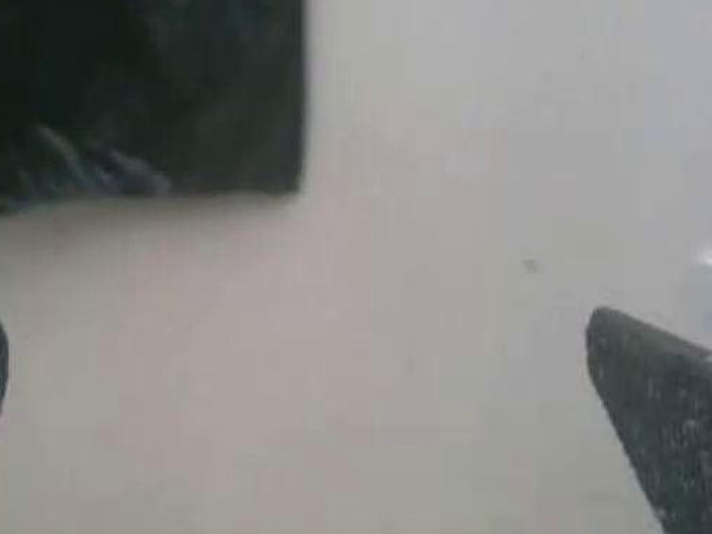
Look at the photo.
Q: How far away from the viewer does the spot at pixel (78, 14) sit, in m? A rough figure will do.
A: 0.42 meters.
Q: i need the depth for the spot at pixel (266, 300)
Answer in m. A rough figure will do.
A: 0.51 meters.
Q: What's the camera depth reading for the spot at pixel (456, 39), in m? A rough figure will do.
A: 0.45 meters.
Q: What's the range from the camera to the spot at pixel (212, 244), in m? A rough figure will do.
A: 0.50 meters.
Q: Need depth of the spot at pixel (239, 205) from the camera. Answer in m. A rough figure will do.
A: 0.49 meters.
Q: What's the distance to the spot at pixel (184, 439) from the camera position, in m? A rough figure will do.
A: 0.55 meters.
